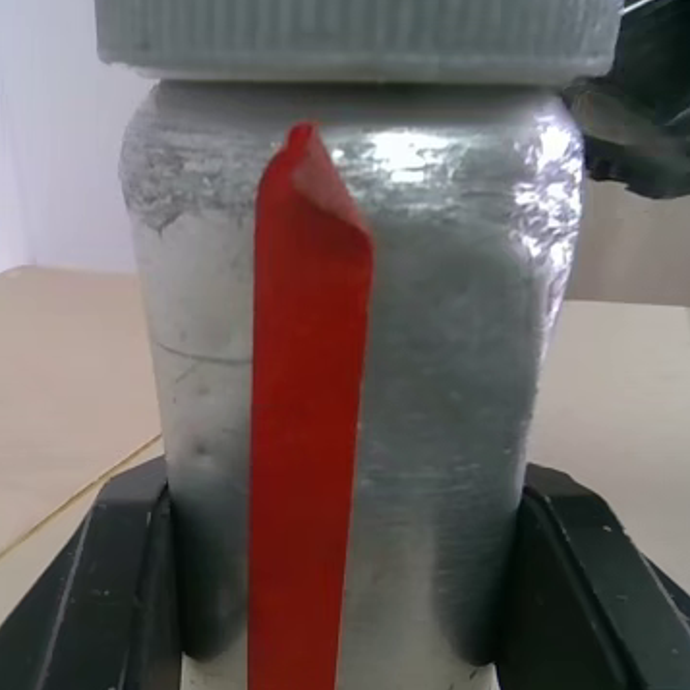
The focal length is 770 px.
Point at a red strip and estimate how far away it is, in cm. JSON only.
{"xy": [316, 250], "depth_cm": 6.2}
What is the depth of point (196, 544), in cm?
8.0
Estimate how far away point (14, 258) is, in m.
0.846
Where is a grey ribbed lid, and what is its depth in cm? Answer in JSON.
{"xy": [439, 28], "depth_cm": 5.7}
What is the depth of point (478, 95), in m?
0.062
